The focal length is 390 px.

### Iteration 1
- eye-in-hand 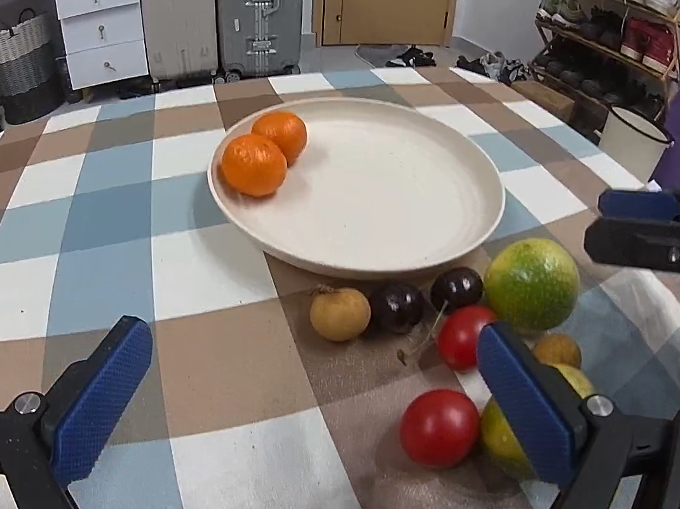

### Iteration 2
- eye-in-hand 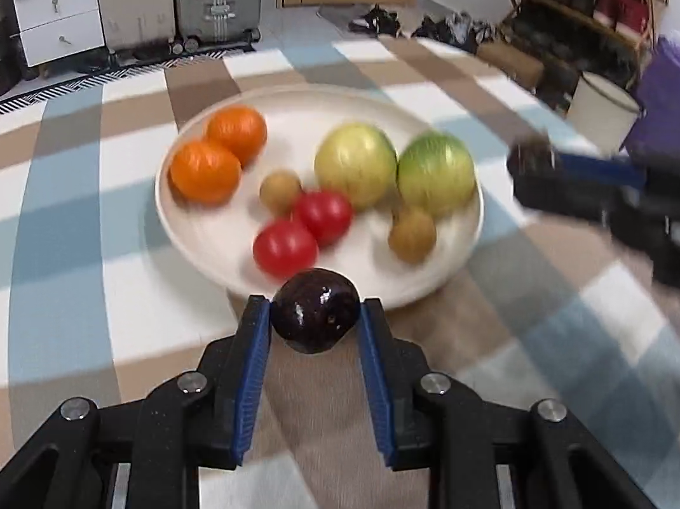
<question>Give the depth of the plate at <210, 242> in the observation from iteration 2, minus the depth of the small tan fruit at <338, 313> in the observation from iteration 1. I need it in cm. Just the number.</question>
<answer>5.1</answer>
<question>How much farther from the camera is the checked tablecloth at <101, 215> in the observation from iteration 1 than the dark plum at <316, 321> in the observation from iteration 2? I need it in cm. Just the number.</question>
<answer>15.0</answer>
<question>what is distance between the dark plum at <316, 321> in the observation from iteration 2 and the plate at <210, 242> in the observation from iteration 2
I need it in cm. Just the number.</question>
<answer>13.6</answer>
